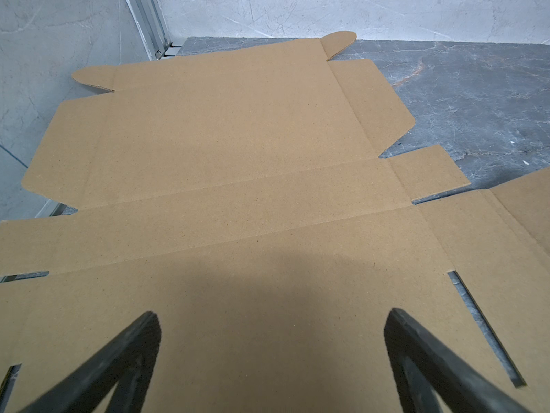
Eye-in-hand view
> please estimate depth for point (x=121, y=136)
239 mm
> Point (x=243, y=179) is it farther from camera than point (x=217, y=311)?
yes
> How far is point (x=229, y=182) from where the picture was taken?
201 mm
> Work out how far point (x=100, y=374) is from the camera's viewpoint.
71 mm
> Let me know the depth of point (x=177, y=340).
142 mm
